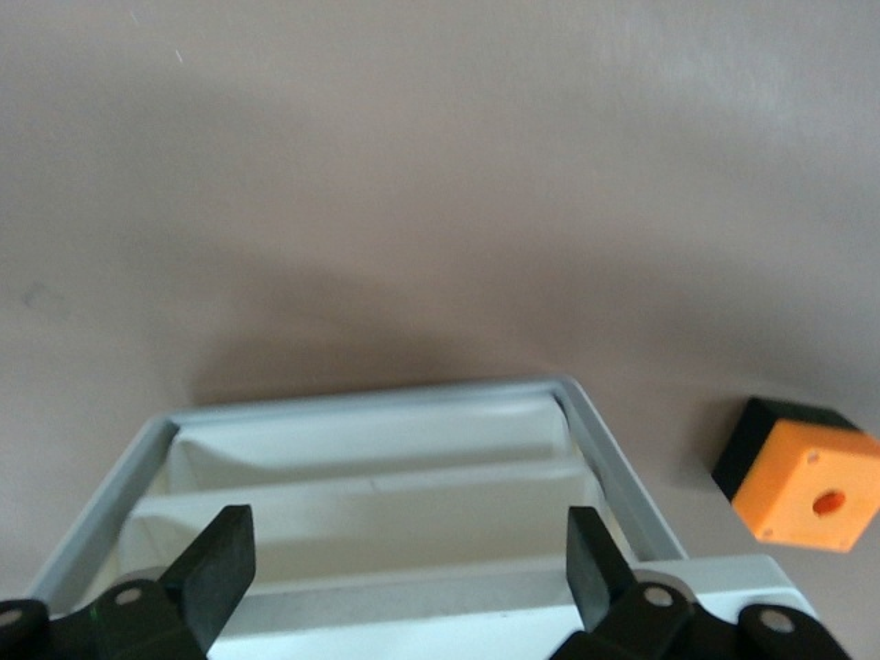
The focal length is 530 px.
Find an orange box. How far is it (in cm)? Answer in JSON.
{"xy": [795, 470], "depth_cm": 33.4}
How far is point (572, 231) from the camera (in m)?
0.33
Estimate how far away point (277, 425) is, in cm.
34.7
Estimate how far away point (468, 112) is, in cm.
29.4
